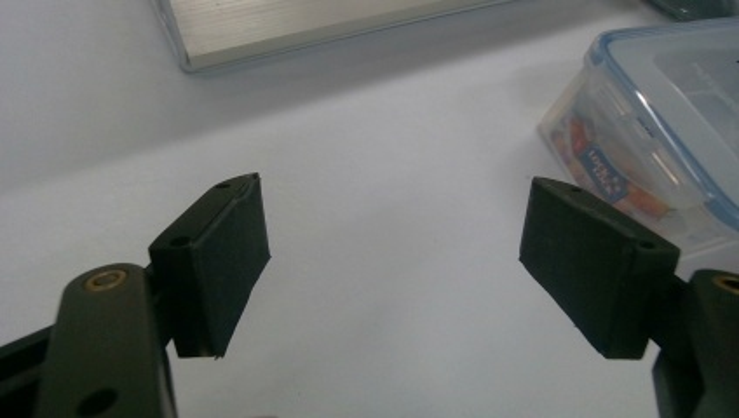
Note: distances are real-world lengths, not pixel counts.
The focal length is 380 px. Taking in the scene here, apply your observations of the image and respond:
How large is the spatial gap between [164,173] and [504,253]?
0.187m

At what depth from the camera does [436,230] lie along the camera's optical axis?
20.8cm

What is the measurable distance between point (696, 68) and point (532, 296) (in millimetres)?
148

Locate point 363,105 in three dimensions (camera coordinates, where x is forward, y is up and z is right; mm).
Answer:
(242, 66, -4)

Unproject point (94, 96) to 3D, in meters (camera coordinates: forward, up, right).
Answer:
(0.211, 0.064, -0.155)

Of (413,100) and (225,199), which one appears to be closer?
(225,199)

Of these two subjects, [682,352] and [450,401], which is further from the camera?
[450,401]

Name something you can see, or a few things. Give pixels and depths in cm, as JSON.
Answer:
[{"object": "container", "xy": [661, 114], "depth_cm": 17.9}]

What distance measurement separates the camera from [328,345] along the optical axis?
17.1cm

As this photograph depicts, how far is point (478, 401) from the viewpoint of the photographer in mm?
170

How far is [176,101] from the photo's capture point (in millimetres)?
219

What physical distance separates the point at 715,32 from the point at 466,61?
142 mm

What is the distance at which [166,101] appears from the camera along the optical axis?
218 millimetres

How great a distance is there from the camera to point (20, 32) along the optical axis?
0.734 feet

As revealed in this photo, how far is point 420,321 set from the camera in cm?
18.3

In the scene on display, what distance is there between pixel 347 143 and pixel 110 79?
0.143 metres

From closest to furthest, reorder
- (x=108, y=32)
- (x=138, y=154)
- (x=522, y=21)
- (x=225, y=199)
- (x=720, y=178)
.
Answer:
(x=225, y=199) → (x=720, y=178) → (x=138, y=154) → (x=108, y=32) → (x=522, y=21)

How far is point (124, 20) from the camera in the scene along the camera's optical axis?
24.2cm
